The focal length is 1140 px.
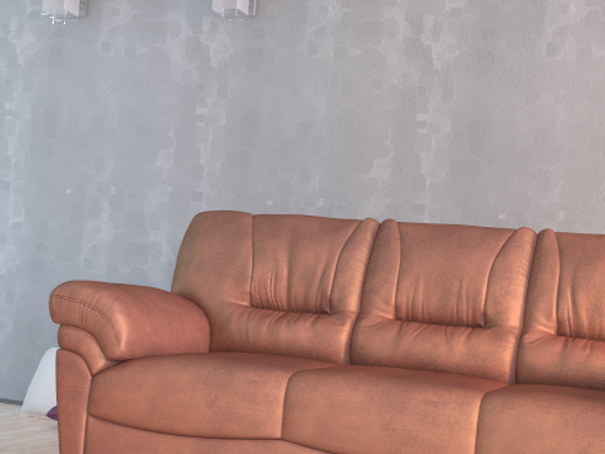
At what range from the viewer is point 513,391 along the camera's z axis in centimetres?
316

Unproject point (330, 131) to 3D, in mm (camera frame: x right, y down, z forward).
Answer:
(122, -424, 5126)

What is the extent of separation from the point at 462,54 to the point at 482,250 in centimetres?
136

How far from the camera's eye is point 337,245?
404 cm

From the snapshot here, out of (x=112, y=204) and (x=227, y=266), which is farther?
(x=112, y=204)

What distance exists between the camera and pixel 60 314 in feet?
11.5

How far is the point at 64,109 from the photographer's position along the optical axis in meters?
5.57

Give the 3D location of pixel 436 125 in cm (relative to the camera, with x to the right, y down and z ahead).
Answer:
(58, -44, 497)

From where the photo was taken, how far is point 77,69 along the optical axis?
5569 millimetres

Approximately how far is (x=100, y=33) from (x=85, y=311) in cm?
240

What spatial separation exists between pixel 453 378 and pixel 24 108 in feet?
10.1

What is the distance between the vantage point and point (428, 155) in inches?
196

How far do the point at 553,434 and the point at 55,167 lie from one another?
329 centimetres

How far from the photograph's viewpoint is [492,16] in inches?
194

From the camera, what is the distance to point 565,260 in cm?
379

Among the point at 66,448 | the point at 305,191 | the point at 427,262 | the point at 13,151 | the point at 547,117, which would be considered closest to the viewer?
the point at 66,448

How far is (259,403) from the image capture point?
10.7 ft

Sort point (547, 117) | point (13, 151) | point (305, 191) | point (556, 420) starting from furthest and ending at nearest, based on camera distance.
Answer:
point (13, 151)
point (305, 191)
point (547, 117)
point (556, 420)

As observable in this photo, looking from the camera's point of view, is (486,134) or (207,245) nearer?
(207,245)

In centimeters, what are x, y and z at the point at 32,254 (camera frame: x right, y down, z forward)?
(-133, 14, 557)

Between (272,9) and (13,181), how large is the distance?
1.55 m

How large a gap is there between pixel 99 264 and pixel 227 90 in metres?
1.04

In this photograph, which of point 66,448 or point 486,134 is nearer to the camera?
point 66,448
